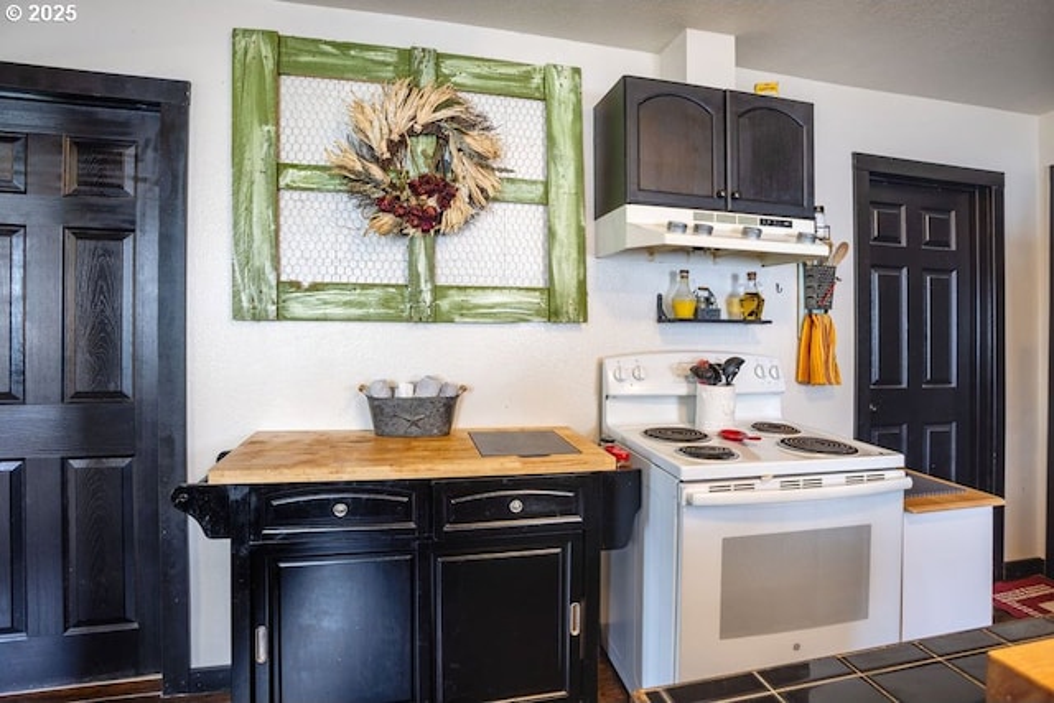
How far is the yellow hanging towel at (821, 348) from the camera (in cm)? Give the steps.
Endpoints: (819, 312), (818, 386)
Physical span ≈ 32.9 cm
Apparent span = √((819 - 818)² + (386 - 312)²) = 74 px
Focal length ≈ 550 px
Depth = focal length × physical span / apparent span = 550 × 32.9 / 74 = 244.5 cm
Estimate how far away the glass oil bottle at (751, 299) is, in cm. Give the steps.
Endpoints: (751, 271), (751, 321)
Physical span ≈ 21.5 cm
Apparent span = 321 - 271 = 50 px
Depth = focal length × physical span / apparent span = 550 × 21.5 / 50 = 236.5 cm
